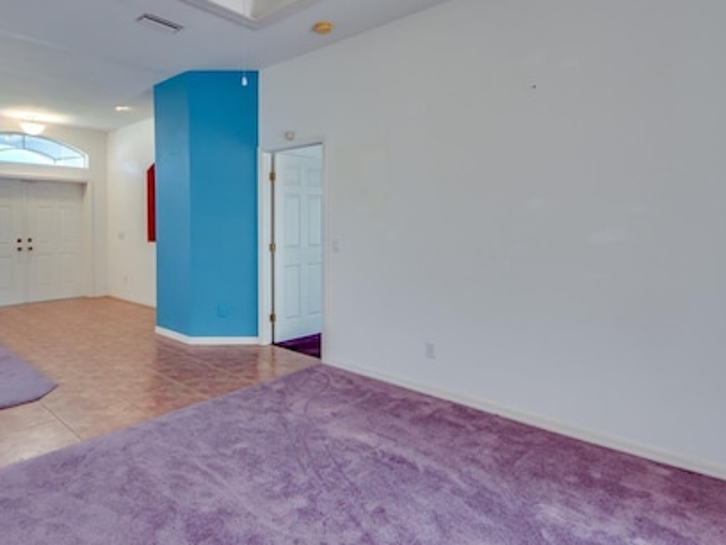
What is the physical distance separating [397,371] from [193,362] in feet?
6.32

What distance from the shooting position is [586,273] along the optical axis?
3136 millimetres

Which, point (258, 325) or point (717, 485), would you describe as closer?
point (717, 485)

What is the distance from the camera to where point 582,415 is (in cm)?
321

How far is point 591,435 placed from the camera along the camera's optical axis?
3174mm

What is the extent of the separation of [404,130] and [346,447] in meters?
2.39

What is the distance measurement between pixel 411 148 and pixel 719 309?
6.90 ft

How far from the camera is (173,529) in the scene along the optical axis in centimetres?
203

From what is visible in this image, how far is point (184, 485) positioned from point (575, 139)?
3013 millimetres

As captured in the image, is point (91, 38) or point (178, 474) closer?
point (178, 474)

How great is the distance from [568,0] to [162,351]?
448 cm

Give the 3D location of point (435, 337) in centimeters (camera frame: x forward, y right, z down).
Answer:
(377, 51, 48)

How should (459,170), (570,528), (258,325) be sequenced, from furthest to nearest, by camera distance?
(258,325) → (459,170) → (570,528)

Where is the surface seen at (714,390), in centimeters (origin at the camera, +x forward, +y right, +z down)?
(283, 180, 60)

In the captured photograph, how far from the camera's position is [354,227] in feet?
13.7

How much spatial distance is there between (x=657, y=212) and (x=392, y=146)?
6.01 ft

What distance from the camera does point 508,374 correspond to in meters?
3.46

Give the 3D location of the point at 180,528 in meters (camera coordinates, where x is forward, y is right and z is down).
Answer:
(2.05, -0.82, 1.12)

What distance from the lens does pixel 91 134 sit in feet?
24.2

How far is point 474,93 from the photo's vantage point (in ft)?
11.2

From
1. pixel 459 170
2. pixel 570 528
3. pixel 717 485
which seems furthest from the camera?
pixel 459 170

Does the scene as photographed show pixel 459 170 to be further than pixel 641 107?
Yes

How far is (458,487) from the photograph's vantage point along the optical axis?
257 cm
